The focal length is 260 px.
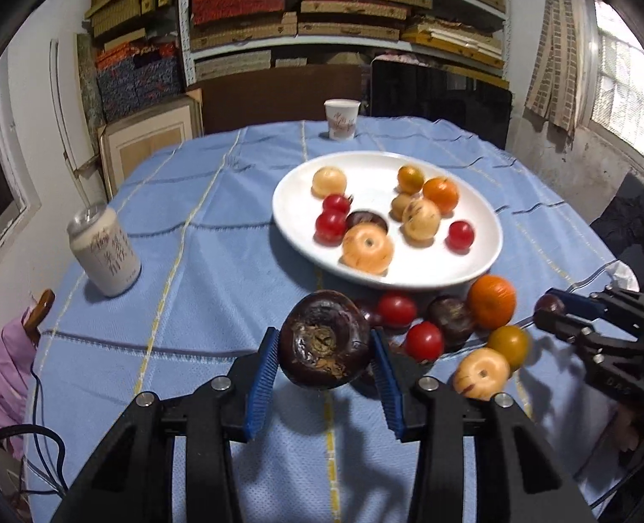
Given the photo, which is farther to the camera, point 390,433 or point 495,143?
point 495,143

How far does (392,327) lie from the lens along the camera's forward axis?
186mm

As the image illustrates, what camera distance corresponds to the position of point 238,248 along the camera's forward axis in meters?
0.265

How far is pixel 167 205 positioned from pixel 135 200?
8.3 centimetres

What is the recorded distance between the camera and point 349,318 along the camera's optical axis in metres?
0.113

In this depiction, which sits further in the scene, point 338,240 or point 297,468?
point 338,240

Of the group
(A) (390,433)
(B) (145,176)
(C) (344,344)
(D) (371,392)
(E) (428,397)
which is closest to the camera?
(E) (428,397)

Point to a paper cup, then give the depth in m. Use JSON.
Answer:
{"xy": [342, 119], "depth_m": 0.467}

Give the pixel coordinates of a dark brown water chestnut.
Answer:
(325, 350)

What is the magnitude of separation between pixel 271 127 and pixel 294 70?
30.52 inches

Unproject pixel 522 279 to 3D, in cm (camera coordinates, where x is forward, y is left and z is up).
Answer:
(22.6, -22.3, -1.8)

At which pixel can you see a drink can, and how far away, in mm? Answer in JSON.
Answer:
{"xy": [105, 254], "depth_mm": 187}

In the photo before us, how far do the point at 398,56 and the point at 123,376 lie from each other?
1634 mm

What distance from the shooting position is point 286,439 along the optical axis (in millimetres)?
134

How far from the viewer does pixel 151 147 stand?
3.409 ft

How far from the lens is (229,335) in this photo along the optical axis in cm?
18.7

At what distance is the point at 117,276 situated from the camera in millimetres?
207

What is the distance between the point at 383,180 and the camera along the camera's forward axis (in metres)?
0.349

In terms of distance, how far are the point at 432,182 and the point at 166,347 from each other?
327 mm

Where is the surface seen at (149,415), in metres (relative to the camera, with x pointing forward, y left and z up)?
(0.054, 0.051, -0.045)
